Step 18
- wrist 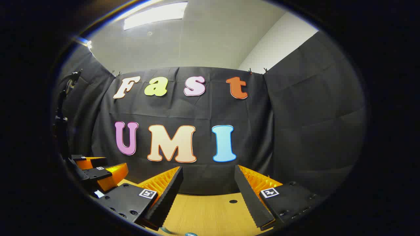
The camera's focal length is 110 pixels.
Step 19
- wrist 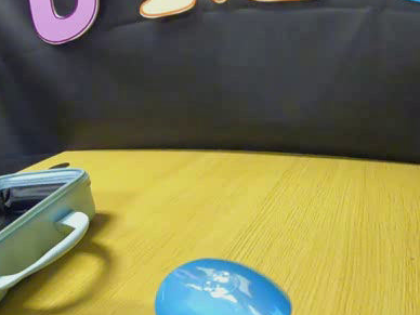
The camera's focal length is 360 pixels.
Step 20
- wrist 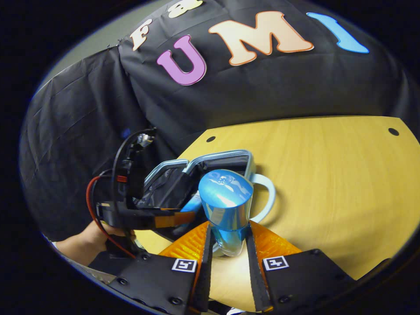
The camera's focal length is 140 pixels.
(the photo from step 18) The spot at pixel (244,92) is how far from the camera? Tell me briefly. The spot at pixel (244,92) sits about 910 mm away.
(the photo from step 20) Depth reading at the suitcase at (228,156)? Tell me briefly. About 430 mm from the camera.
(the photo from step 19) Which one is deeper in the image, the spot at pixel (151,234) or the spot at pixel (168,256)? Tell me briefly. Probably the spot at pixel (151,234).
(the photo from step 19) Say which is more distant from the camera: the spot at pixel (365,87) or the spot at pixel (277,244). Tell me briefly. The spot at pixel (365,87) is the farther one.
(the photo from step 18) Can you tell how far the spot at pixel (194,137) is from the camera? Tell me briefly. I'd say 741 mm.
